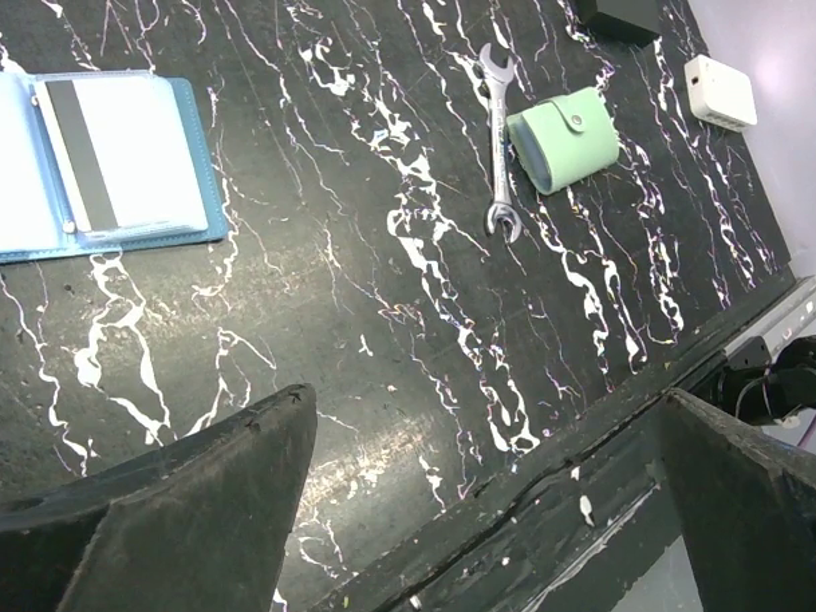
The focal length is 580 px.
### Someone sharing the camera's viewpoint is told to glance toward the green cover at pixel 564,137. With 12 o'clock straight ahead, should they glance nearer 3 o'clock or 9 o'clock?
3 o'clock

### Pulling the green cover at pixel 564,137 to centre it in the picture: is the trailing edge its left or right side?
Right

